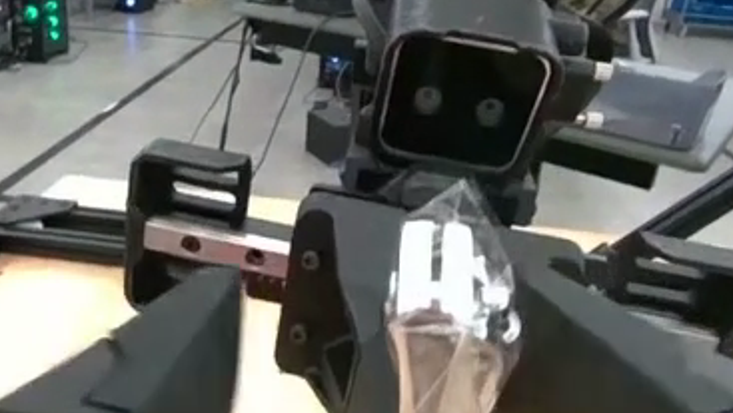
Prompt: Of the spot at (180,292) and the spot at (256,138), which is a longer way from the camera?
Response: The spot at (256,138) is further away.

Prompt: Answer this for the image: the spot at (714,86) closer to the camera than the spot at (374,344)? True or false?
Response: False.

Prompt: In this picture, how far from the camera is the spot at (704,264)?
Response: Roughly 19.6 centimetres from the viewpoint.

Prompt: Would you say the spot at (322,120) sits under 700 centimetres away from the camera? True or false?
Response: True.

